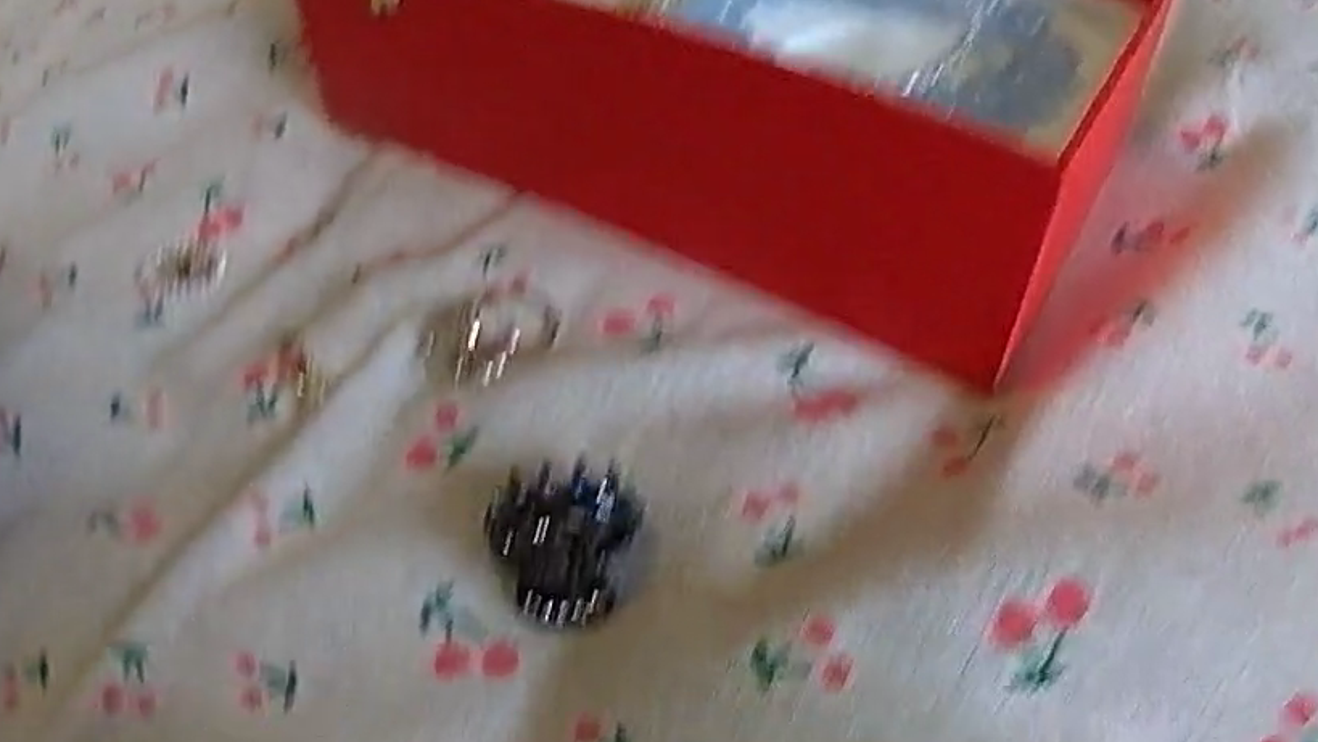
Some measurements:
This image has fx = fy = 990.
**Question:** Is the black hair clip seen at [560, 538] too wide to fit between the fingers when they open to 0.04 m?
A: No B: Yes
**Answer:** A

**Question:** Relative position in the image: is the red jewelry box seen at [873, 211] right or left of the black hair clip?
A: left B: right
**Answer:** B

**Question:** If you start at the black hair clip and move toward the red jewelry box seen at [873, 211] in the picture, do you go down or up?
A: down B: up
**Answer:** B

